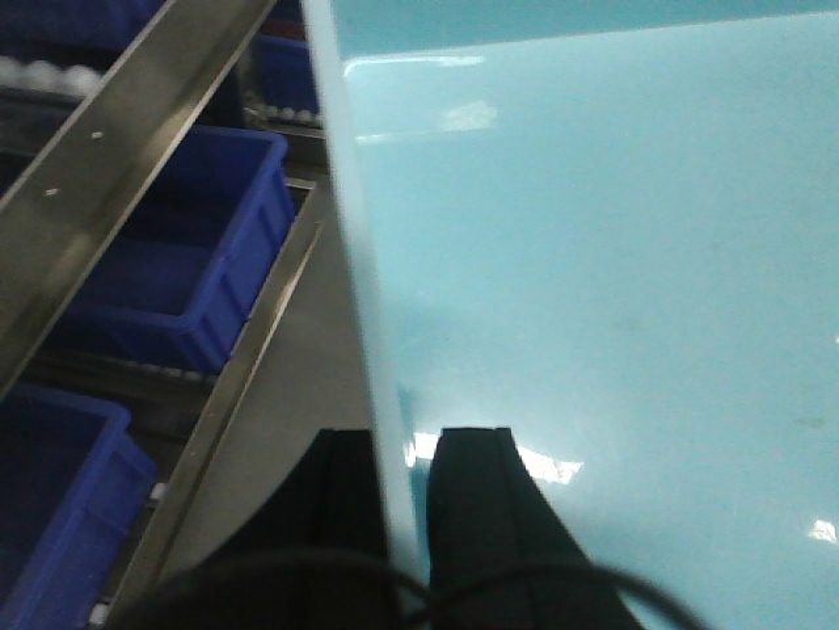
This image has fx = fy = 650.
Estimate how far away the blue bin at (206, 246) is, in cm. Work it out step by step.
True size ~ 40.6 cm
Opposite edges: (130, 359), (280, 137)
Apparent size = sqrt((280 - 130)**2 + (359 - 137)**2) = 268 px
Distance from the camera = focal length * true size / apparent size = 650 * 40.6 / 268 = 98.5 cm
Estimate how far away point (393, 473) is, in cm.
9.4
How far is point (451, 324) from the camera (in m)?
0.18
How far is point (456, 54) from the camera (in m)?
0.22
